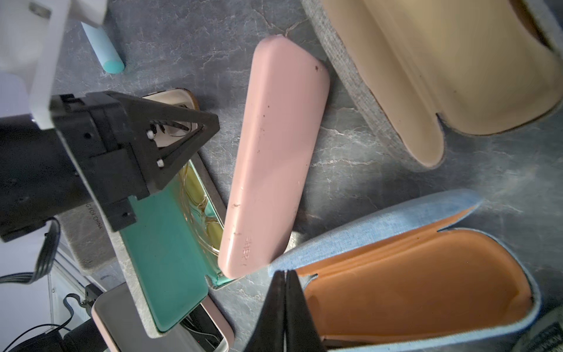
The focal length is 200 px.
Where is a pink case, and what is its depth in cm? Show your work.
Position in the image: (274, 152)
Edge pixels: (257, 269), (295, 44)
Size in the image = √((295 - 257)² + (269 - 44)²) = 228 px
True size ≈ 16.3 cm
Distance from the camera = focal length × true size / size in the image = 200 × 16.3 / 228 = 14.3 cm
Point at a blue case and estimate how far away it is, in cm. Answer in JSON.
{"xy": [381, 221], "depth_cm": 12.6}
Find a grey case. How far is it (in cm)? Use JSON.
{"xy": [341, 60], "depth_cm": 12.4}
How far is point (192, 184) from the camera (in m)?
0.242
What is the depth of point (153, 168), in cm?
14.2
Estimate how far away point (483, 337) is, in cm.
11.1
